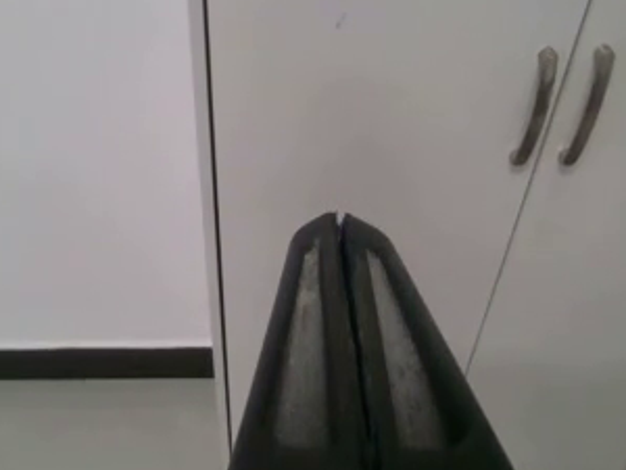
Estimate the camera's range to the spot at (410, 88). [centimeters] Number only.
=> 44.6
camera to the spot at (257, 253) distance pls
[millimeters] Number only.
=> 524
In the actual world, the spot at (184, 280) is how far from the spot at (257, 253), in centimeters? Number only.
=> 41.2
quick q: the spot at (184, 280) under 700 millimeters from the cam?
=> no
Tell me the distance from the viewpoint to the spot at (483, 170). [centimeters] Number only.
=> 49.9
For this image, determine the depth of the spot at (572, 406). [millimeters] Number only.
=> 715
